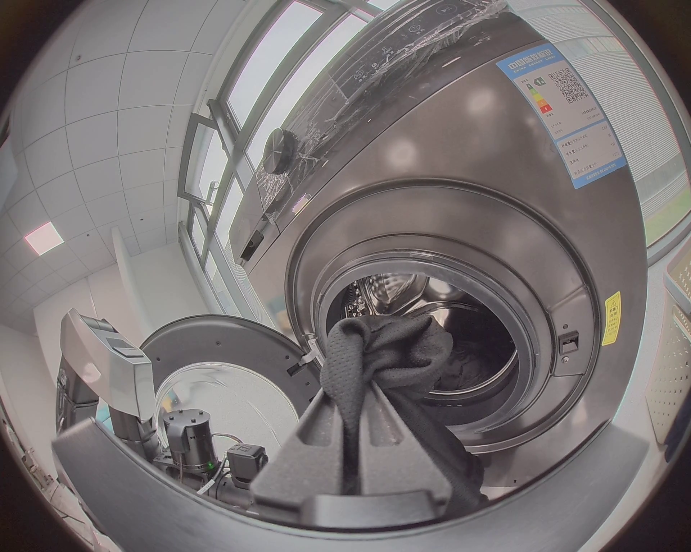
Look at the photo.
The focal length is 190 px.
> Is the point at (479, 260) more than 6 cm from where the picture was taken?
Yep.
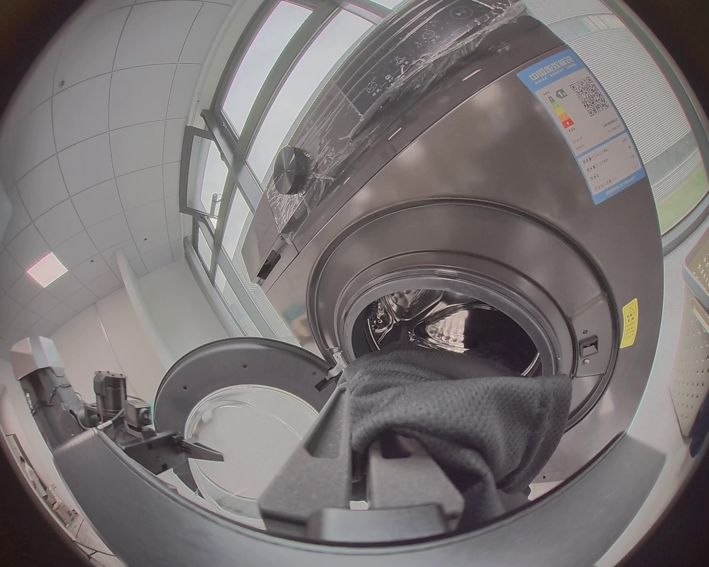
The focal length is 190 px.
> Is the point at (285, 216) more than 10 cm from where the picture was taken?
Yep.
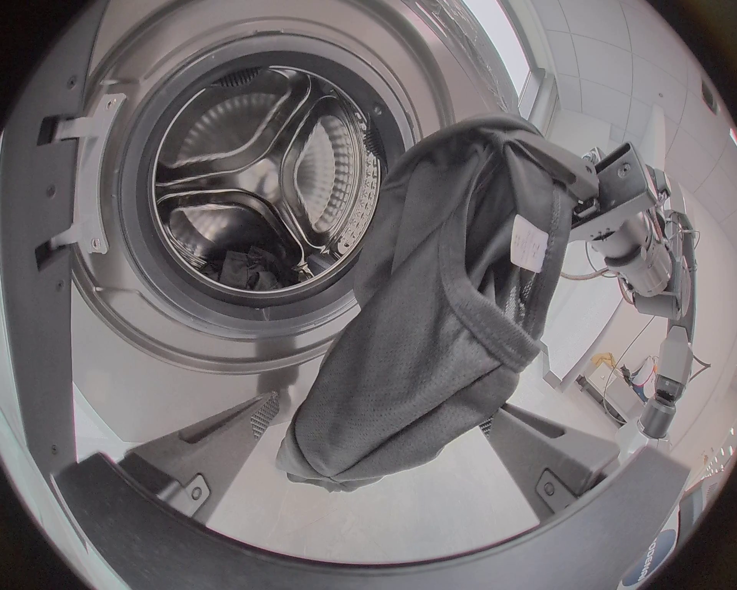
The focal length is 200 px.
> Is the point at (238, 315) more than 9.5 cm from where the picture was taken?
Yep.
